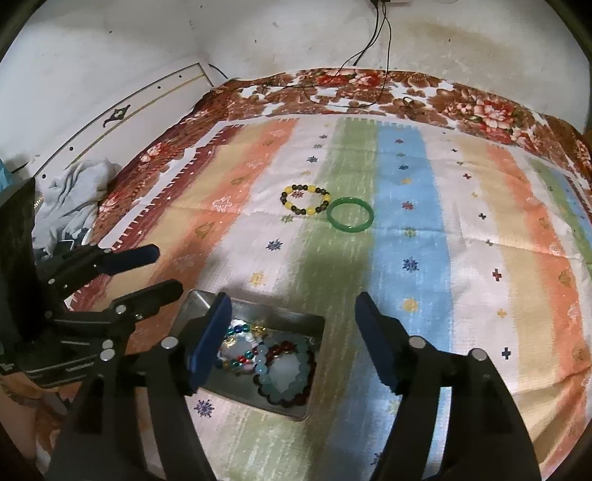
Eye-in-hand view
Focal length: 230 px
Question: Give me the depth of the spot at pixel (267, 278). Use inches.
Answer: Roughly 11.5 in from the viewpoint.

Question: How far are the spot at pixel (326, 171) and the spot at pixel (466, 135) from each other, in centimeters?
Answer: Estimated: 48.1 cm.

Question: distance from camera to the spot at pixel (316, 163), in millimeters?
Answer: Looks like 454 mm.

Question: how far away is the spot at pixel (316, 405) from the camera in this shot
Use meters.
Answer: Depth: 0.186 m.

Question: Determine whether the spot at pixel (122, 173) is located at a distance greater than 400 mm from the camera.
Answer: yes

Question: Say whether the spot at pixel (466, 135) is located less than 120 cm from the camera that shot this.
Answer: yes

